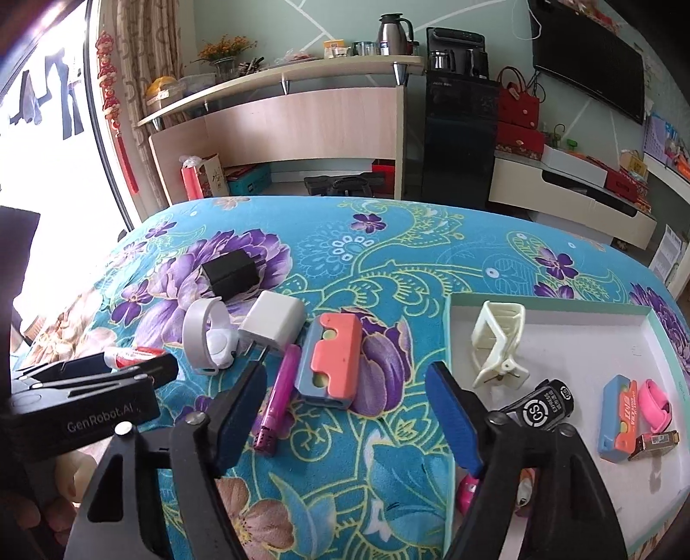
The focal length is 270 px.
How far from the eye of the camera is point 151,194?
3.693 ft

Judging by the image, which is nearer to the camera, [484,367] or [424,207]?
[484,367]

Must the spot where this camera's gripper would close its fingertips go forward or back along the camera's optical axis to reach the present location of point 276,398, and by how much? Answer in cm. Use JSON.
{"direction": "forward", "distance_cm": 2.3}

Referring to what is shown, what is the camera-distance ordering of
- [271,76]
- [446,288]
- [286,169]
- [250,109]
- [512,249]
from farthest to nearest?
[286,169] > [250,109] > [271,76] > [512,249] > [446,288]

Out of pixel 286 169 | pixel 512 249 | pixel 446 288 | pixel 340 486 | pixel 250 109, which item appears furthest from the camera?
pixel 286 169

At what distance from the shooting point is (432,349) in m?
0.190

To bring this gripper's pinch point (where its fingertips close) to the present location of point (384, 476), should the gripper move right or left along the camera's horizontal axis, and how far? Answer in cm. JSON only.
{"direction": "right", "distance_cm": 2.3}

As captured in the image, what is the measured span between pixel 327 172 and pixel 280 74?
2.540 ft

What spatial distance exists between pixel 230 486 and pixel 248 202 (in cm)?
40.4

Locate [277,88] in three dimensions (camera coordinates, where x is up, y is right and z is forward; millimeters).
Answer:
(1235, -397, 1178)

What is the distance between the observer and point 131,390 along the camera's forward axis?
8.0cm

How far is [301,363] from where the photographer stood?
173 mm

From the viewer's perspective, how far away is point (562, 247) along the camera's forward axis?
26.1cm

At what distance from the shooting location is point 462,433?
71 millimetres

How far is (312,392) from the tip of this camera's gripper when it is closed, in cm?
4.0

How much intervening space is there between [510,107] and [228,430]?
152.5cm

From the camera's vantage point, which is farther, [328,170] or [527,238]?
[328,170]

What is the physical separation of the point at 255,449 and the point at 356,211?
29.3 cm

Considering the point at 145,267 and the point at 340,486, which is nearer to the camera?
the point at 340,486

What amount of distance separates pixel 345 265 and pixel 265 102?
1392mm

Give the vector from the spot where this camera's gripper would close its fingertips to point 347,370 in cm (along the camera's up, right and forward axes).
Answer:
(-1.1, 0.1, 3.3)

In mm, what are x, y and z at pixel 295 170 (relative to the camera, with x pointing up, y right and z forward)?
(813, -311, 1549)

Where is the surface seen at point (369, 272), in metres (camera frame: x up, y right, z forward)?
(0.023, 0.025, 0.253)

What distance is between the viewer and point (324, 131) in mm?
1187

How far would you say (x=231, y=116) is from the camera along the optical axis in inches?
46.78

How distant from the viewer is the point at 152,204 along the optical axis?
115.9 cm

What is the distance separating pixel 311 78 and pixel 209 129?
0.704 m
